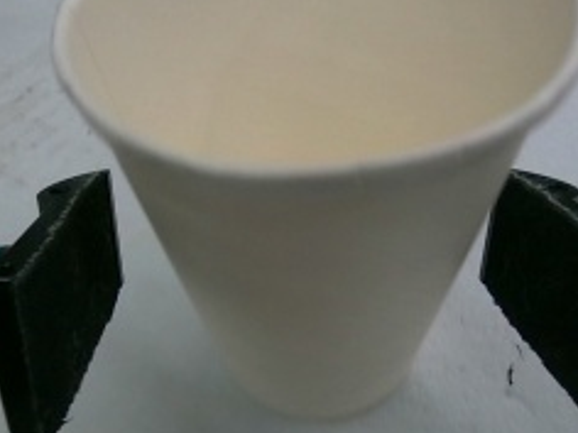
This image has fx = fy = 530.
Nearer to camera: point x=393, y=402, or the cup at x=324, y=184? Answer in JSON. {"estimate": "cup at x=324, y=184"}
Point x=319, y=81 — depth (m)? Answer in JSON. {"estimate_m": 0.107}
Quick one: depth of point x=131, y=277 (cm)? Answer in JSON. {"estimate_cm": 15.7}
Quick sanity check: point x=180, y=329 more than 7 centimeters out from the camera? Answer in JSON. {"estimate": true}
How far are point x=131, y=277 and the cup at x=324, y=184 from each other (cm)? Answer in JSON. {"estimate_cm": 11.7}
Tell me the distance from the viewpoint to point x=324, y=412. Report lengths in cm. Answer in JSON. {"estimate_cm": 12.2}
